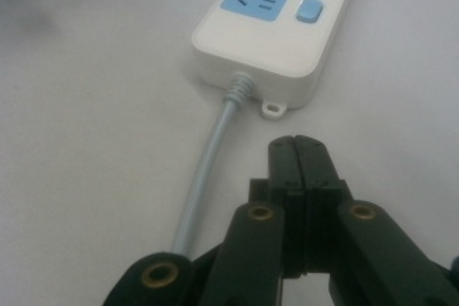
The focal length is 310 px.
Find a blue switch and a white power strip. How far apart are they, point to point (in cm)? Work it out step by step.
Blue switch: pixel (310, 9), depth ≈ 17.7 cm
White power strip: pixel (266, 30), depth ≈ 17.1 cm
Difference in the image plane ≈ 2.9 cm
Depth difference = 17.7 − 17.1 = 0.6 cm
Total distance = √(difference in the image plane² + depth difference²) = √(2.9² + 0.6²) = 3.0 cm
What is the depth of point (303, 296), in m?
0.133
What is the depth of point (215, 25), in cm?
17.2
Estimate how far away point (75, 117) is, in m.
0.177
